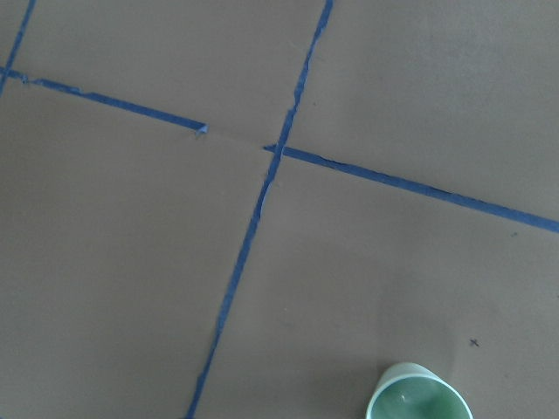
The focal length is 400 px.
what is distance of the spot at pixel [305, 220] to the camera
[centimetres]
42.0 cm
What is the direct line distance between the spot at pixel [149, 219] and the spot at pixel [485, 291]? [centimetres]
35.5 cm
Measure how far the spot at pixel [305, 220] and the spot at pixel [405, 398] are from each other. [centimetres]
19.3 cm
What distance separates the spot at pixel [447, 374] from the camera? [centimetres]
37.2 cm
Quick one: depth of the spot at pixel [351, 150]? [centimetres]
41.9 cm
